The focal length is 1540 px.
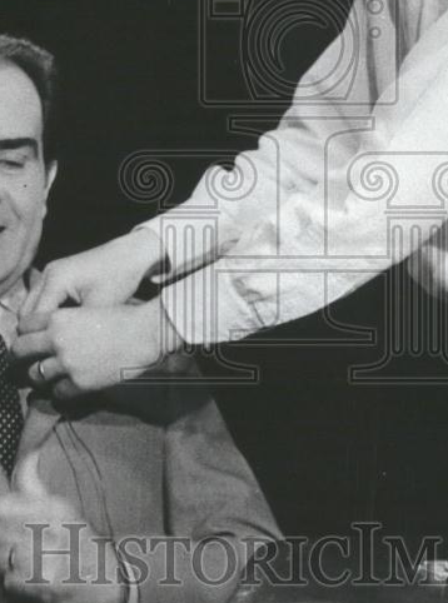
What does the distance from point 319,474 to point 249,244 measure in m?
0.40

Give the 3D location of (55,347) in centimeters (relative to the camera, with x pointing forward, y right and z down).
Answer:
(250, -27, 7)

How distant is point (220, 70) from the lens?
253 centimetres

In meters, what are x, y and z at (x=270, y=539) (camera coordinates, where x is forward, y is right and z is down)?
(2.60, 0.08, 0.39)

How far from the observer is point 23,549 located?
2.48 m

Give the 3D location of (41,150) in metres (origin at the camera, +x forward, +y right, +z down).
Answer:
(2.48, -0.30, -0.24)

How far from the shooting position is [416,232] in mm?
2572

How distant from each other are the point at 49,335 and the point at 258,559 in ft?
1.67

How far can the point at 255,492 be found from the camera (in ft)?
8.45

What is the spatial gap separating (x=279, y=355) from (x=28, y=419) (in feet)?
1.41

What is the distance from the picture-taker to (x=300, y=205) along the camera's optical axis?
101 inches

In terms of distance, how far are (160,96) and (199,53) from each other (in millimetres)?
98

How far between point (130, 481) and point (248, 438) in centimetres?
21

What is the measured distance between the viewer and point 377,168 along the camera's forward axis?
255cm

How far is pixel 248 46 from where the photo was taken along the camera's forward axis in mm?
2538

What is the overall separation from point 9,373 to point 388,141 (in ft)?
2.38

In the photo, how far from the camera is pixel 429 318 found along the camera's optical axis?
103 inches

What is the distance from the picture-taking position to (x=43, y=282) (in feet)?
8.21
